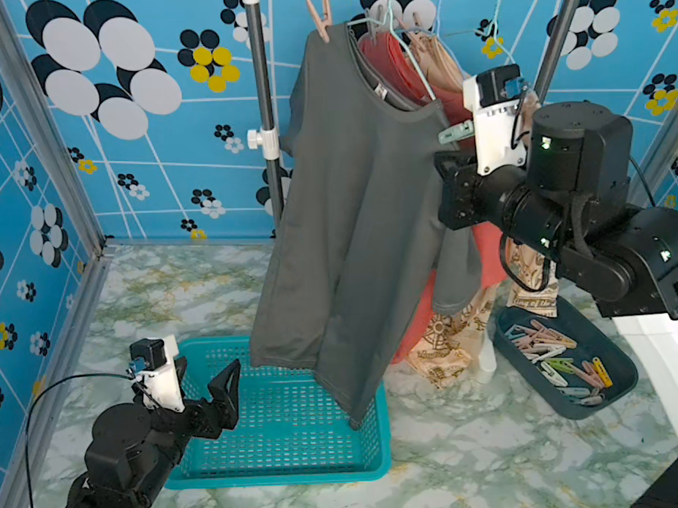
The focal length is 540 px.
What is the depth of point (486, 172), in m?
0.507
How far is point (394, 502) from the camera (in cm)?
86.6
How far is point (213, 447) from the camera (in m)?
0.924
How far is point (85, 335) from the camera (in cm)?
108.1
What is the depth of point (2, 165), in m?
0.928
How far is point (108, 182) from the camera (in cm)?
115.0
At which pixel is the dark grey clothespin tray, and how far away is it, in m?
(547, 353), 1.021 m
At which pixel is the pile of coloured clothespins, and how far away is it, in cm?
(541, 346), 102.9 cm
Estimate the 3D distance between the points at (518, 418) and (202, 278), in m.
0.691
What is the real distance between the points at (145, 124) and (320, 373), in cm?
58.8
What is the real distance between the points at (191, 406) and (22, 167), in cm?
64.1
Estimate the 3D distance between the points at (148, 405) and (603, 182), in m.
0.542
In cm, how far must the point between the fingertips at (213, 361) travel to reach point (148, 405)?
10.6
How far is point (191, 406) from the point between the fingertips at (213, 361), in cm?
10.8
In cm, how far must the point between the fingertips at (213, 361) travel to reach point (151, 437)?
20.4
